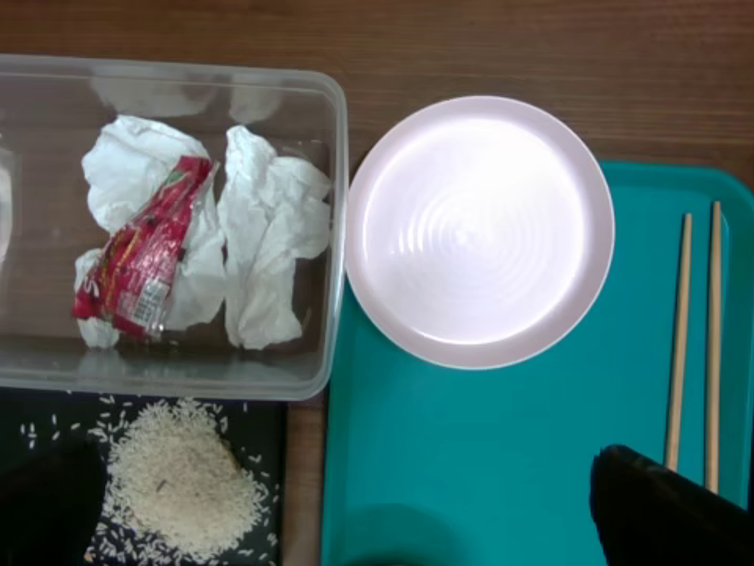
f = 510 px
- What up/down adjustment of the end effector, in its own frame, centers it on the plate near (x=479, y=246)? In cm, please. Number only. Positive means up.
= -6.6
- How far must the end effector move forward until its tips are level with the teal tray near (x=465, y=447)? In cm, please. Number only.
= 21.7
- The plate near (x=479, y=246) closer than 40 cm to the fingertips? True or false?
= True
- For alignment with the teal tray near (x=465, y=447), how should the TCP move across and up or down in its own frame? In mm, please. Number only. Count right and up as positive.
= (+86, -204)
